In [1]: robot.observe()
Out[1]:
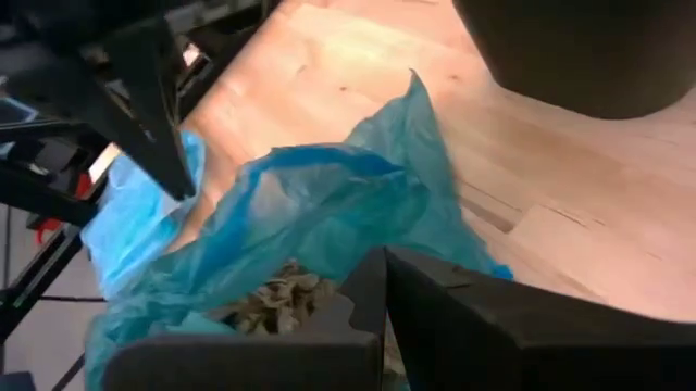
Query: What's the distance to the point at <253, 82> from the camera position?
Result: Approx. 53.0 centimeters
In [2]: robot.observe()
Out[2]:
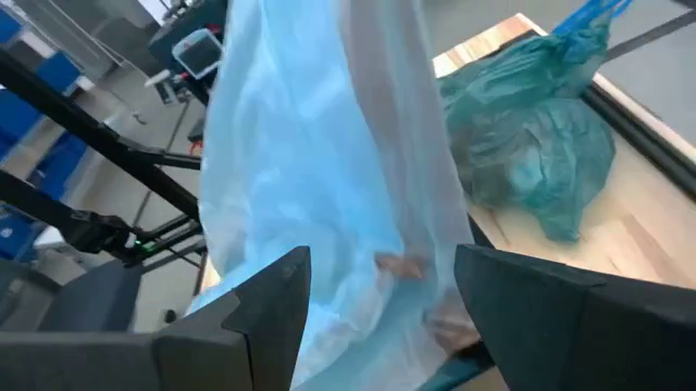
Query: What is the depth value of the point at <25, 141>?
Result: Approx. 324.2 centimeters
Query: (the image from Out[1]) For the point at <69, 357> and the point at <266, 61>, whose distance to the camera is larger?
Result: The point at <69, 357>
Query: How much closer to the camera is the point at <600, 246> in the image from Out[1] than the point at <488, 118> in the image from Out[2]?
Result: 16.9 centimeters
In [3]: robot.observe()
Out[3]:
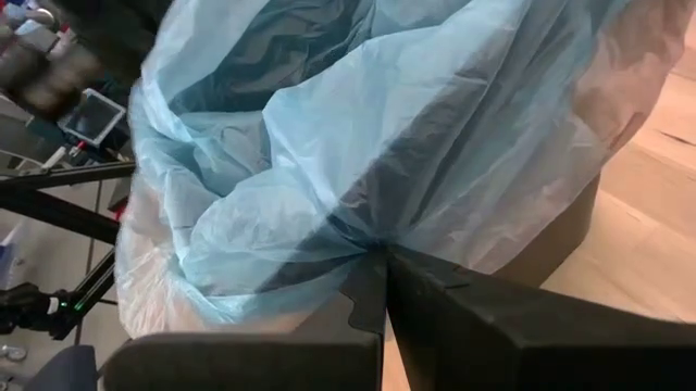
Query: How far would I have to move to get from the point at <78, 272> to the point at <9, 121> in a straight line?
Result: Approx. 124.3 centimeters
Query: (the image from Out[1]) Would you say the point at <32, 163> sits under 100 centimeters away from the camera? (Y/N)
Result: N
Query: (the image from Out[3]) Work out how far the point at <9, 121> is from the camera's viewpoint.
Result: Approx. 219.5 centimeters
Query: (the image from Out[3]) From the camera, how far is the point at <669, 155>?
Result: Approx. 25.3 centimeters
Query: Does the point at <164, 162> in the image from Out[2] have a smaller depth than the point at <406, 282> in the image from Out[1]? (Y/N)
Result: N
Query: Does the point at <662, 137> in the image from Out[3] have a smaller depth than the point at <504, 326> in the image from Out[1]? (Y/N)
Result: N
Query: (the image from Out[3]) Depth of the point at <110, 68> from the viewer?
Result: Approx. 23.7 centimeters
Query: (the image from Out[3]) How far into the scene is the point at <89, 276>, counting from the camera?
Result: Approx. 72.7 centimeters
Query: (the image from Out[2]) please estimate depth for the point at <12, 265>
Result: Approx. 134.9 centimeters
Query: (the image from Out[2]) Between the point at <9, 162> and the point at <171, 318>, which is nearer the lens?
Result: The point at <171, 318>
